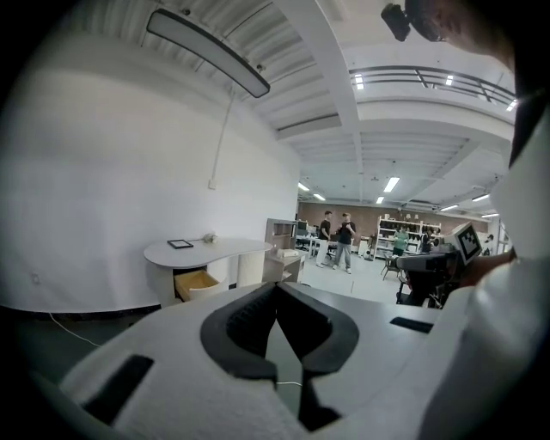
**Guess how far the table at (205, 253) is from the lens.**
Maybe 0.88 metres.

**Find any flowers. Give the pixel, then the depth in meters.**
I can't see the flowers here.

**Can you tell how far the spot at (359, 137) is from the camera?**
It's about 1.60 metres away.

